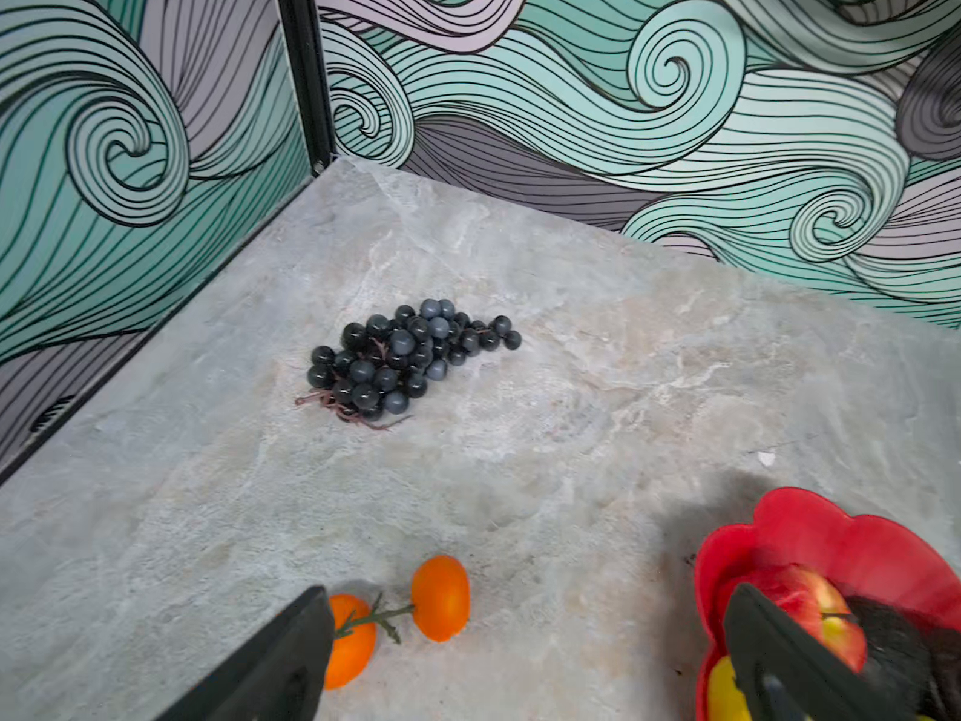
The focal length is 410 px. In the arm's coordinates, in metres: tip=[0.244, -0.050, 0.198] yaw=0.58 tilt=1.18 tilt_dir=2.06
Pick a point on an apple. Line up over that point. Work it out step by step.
Apple: pixel (805, 595)
Where the gripper would land: (459, 687)
Offset right in the image ≈ 0.191 m
Offset up in the image ≈ 0.035 m
Image right, in the arm's axes = (cos(yaw), sin(yaw)) = (cos(0.58), sin(0.58)) = (0.836, 0.548)
Image up, in the arm's axes = (-sin(yaw), cos(yaw)) = (-0.548, 0.836)
Move = offset right × image right + offset up × image up = 0.191 × (0.836, 0.548) + 0.035 × (-0.548, 0.836) = (0.140, 0.134) m
New position = tip + move = (0.244, -0.050) + (0.140, 0.134) = (0.384, 0.084) m
Distance to move = √(0.140² + 0.134²) = 0.194 m
Lined up to begin with (within 0.02 m)? 0.194 ≥ 0.02, so no
